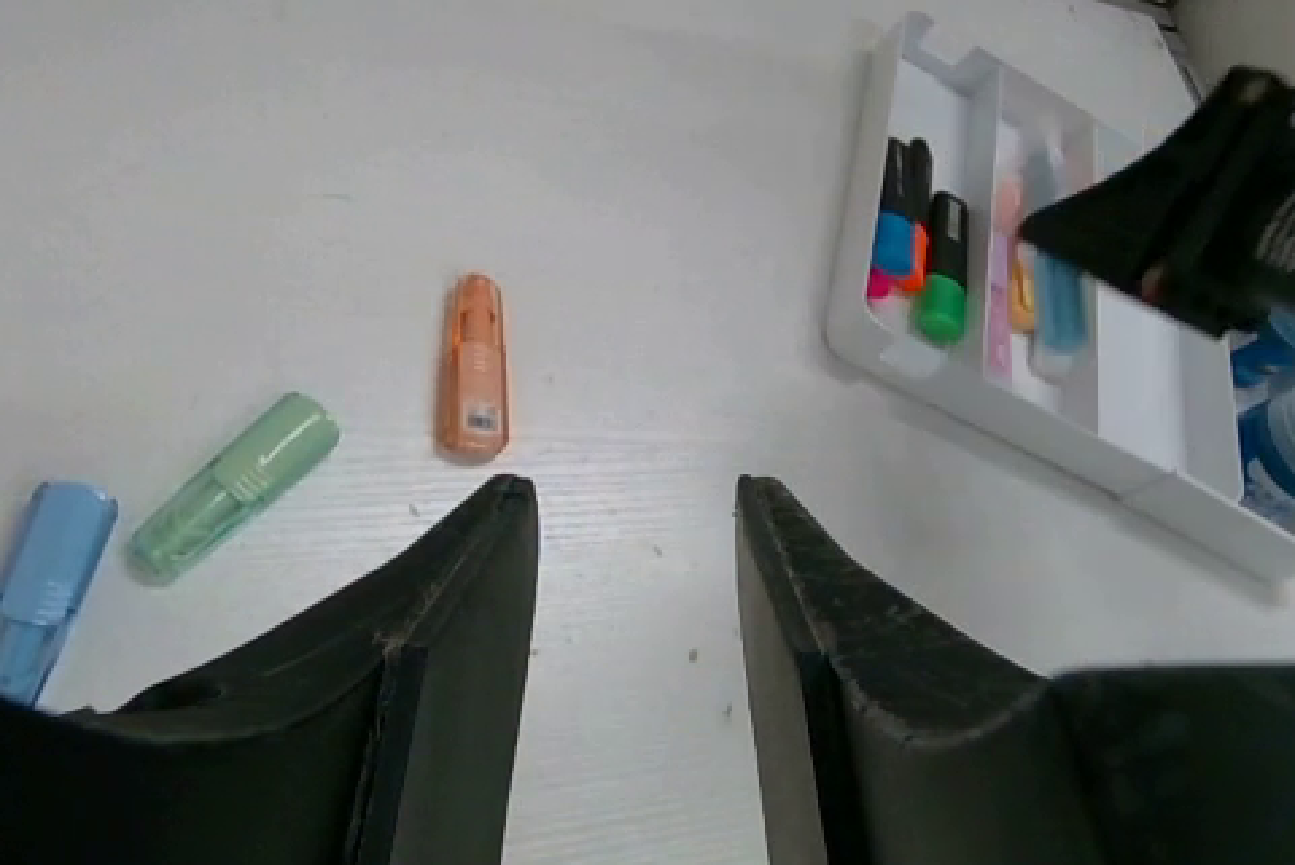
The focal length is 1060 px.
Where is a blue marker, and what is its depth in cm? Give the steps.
Position in the image: (71, 516)
Endpoints: (4, 574), (79, 604)
Span in the image = √((79 − 4)² + (604 − 574)²) = 81 px
True span ≈ 2.5 cm
Distance from the camera = focal length × true span / span in the image = 1060 × 2.5 / 81 = 32.7 cm
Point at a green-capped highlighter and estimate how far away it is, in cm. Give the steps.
Position in the image: (294, 435)
Endpoints: (140, 573), (323, 409)
Span in the image = √((323 − 140)² + (573 − 409)²) = 246 px
True span ≈ 8.4 cm
Distance from the camera = focal length × true span / span in the image = 1060 × 8.4 / 246 = 36.2 cm
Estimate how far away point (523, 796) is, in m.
0.383
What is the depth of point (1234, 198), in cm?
39.9
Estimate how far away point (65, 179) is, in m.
0.408
